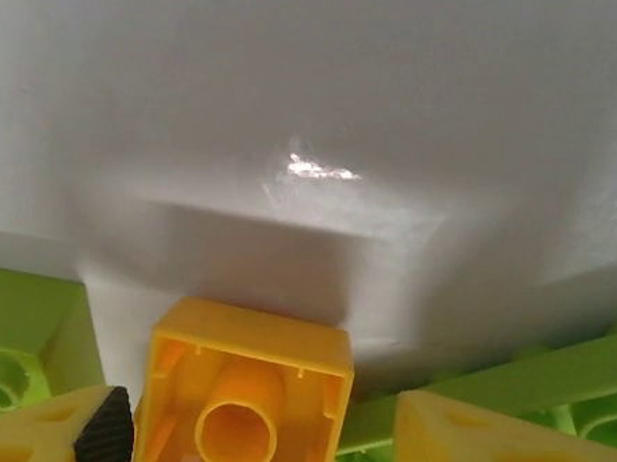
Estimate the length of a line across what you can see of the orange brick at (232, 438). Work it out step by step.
Actual size ≈ 3.2 cm
Opposite edges: (136, 420), (333, 458)
Apparent size = √((333 − 136)² + (458 − 420)²) = 201 px
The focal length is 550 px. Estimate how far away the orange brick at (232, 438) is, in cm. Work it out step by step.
Distance from the camera = focal length × actual size ÷ apparent size = 550 × 3.2 ÷ 201 = 8.8 cm
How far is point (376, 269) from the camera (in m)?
0.092
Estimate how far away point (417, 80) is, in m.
0.072
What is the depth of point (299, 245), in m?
0.092
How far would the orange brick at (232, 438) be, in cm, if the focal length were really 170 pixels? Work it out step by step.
Distance from the camera = focal length × actual size ÷ apparent size = 170 × 3.2 ÷ 201 = 2.7 cm
